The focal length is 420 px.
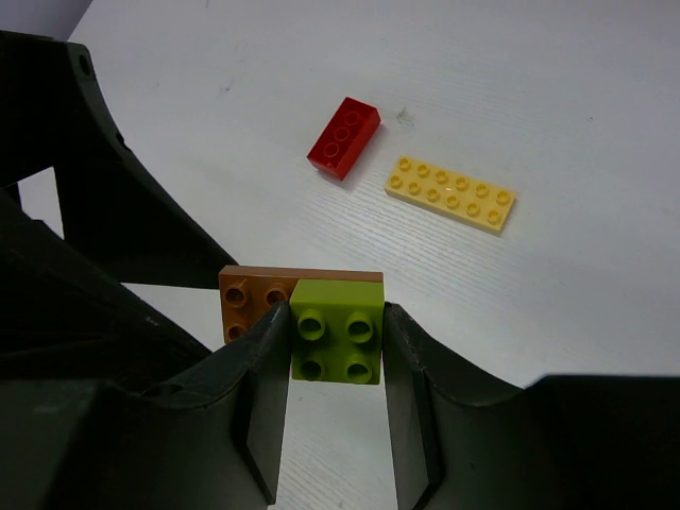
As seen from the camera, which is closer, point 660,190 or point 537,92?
point 660,190

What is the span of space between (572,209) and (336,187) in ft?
0.595

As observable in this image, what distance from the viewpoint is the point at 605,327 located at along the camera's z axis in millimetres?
270

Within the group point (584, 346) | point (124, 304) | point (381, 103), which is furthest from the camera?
point (381, 103)

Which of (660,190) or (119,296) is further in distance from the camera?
(660,190)

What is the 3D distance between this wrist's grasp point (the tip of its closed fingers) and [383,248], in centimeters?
18.8

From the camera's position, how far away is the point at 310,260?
34.7 centimetres

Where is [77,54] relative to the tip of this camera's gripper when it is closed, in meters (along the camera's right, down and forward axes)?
(-0.100, -0.097, 0.010)

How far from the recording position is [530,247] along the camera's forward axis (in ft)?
0.976

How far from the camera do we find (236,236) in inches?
14.84

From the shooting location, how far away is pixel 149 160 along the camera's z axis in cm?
43.7

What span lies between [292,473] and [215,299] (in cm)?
15.5

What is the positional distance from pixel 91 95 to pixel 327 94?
0.256 meters

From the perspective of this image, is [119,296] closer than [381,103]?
Yes

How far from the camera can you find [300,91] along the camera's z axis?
400mm

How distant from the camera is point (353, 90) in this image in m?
0.382

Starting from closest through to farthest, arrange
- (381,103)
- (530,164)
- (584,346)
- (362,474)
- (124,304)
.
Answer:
(124,304) → (584,346) → (362,474) → (530,164) → (381,103)

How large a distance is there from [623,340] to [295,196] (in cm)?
26.5

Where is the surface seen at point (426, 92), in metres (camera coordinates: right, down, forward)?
(0.077, -0.137, 0.358)

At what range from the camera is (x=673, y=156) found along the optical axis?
285mm

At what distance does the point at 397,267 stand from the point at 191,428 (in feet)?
0.918

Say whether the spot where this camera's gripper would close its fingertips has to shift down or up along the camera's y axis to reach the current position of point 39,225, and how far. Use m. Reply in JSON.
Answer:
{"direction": "up", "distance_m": 0.028}

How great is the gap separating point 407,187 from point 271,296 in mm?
194

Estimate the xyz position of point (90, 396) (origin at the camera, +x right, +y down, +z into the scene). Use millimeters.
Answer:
(-22, 13, 37)

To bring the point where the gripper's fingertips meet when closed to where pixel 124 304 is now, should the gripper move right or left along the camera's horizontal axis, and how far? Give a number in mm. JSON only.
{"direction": "left", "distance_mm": 60}

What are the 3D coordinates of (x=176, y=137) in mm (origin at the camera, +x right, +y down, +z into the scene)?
(-166, -120, 434)

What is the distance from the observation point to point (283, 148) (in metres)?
0.388
